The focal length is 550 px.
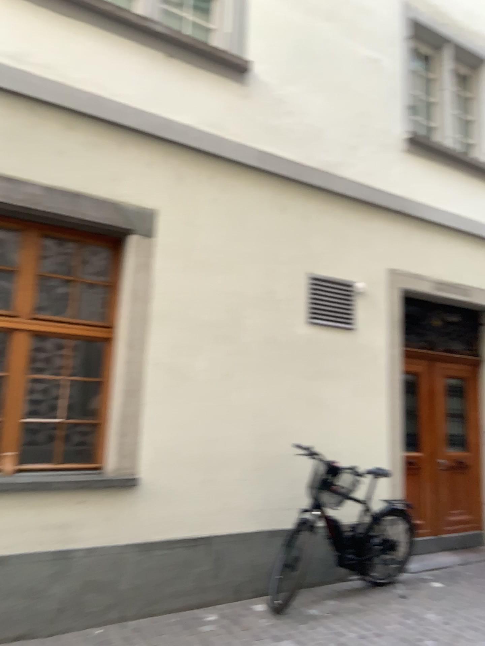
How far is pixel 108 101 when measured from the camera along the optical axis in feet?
13.9

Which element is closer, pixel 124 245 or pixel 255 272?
pixel 124 245

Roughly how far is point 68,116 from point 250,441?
2.97 m

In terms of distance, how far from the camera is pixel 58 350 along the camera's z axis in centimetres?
412

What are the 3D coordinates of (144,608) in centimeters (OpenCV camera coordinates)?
(-72, 208, 395)

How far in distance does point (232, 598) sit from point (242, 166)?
3.64m

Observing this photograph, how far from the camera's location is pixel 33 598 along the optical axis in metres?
3.58

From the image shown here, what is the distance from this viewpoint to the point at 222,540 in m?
4.38

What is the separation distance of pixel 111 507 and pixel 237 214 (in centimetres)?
263

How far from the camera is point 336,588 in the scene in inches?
184

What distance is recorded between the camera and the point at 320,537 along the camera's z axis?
455 cm

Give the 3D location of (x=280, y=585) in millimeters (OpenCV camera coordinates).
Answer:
(306, 2197, 4531)

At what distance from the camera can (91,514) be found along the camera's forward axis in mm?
3861

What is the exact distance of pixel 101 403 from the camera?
4.16 metres

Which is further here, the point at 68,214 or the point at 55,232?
the point at 55,232

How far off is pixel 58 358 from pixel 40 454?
2.33 feet

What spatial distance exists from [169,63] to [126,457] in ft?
10.8

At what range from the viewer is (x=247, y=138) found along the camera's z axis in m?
4.88

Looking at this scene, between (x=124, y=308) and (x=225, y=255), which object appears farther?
(x=225, y=255)

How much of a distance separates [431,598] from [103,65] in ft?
16.6

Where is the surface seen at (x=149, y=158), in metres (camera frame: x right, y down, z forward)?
(-0.77, -1.32, 4.45)
